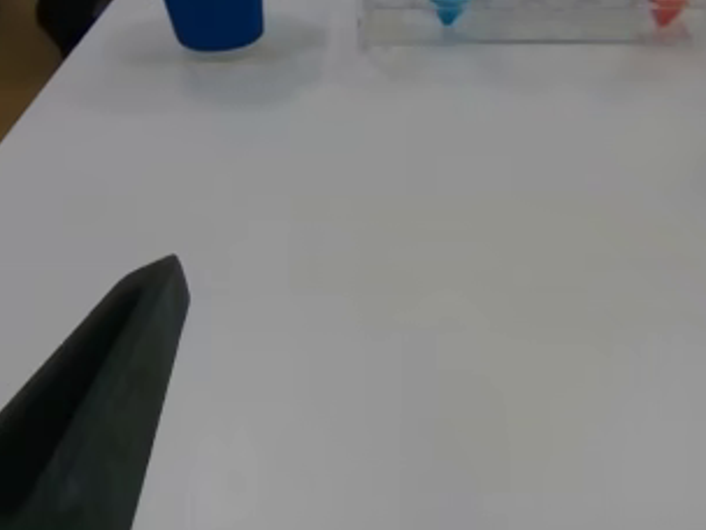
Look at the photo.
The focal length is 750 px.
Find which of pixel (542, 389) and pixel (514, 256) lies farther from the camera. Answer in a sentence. Between pixel (542, 389) and pixel (514, 256), the object deeper in the scene is pixel (514, 256).
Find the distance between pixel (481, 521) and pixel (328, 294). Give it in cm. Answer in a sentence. Pixel (481, 521) and pixel (328, 294) are 12.9 cm apart.
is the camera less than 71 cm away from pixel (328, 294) yes
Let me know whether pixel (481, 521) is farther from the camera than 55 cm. no
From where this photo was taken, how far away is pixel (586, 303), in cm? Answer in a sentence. The estimated depth of pixel (586, 303) from the camera is 31.8 cm.
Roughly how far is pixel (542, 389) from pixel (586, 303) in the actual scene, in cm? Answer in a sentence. As the crow flies, pixel (542, 389) to pixel (586, 303) is 5.5 cm.
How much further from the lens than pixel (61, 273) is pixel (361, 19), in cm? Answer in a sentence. How much farther pixel (361, 19) is than pixel (61, 273) from the camera: 15.8 cm.
